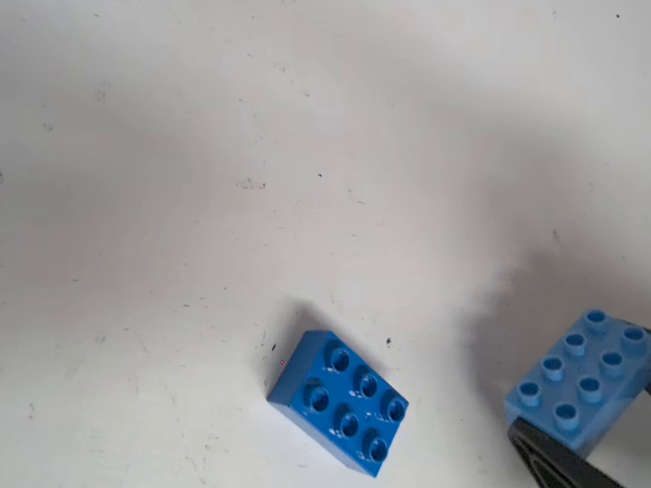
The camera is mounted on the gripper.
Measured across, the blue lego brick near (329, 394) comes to 3.2 cm.
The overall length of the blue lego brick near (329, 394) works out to 5.1 cm.
